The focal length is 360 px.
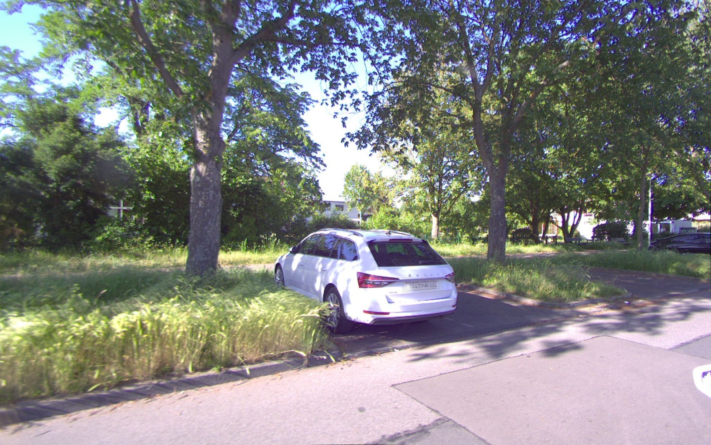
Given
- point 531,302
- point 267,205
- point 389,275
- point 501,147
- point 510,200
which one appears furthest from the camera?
point 510,200

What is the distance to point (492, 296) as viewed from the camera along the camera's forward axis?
8198 millimetres

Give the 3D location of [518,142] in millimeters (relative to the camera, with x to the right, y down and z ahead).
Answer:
(4236, -2100, 9647)

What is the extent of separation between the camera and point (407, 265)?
5.02 m

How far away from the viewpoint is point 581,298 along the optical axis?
311 inches

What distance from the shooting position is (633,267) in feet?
43.3

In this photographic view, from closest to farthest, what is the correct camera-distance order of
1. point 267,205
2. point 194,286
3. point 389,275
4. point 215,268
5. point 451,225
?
1. point 389,275
2. point 194,286
3. point 215,268
4. point 267,205
5. point 451,225

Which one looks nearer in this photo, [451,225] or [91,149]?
[91,149]

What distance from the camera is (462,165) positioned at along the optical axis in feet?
57.9

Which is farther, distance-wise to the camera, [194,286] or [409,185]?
[409,185]

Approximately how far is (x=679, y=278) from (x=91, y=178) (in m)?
20.0

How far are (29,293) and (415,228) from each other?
18.1 metres

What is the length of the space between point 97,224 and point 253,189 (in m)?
5.74

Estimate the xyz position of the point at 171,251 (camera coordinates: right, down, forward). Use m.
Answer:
(-7.13, 0.95, 13.90)

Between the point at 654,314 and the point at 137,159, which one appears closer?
the point at 654,314

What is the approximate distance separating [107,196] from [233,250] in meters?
4.81

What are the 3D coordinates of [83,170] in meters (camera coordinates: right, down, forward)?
(-9.51, -1.83, 12.65)

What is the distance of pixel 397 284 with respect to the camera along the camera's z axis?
16.1ft

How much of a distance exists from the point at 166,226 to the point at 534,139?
13373 mm

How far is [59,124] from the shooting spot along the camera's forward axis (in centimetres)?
1309

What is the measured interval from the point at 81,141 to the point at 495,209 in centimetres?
1452

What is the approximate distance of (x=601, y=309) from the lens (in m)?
7.37

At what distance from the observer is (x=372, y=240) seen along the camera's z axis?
5.34 metres
